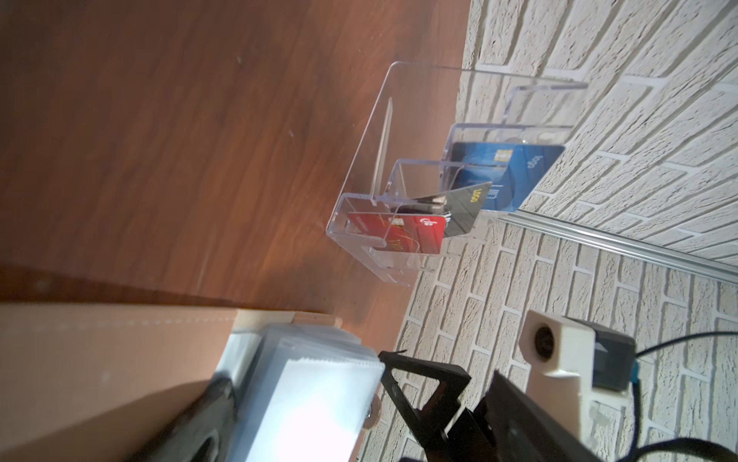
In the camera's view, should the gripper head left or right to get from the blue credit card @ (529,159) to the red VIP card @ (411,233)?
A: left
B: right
A

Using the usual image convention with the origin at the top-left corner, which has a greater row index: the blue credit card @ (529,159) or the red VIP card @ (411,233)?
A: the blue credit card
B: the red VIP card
B

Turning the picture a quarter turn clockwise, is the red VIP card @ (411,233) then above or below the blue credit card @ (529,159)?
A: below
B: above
B

